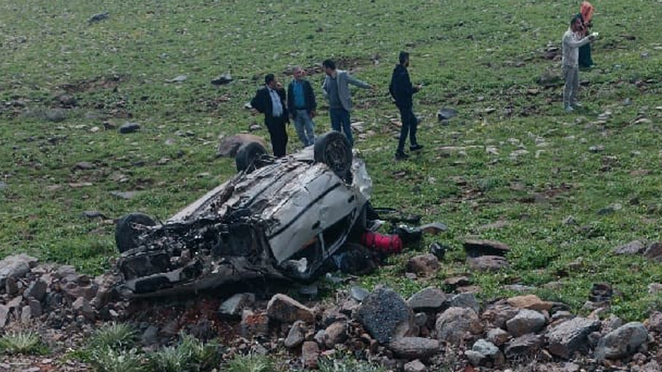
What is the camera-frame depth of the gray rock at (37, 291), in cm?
1193.8
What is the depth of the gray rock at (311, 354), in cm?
969.5
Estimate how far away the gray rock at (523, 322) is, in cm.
929.7
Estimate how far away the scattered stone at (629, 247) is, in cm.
1128.9
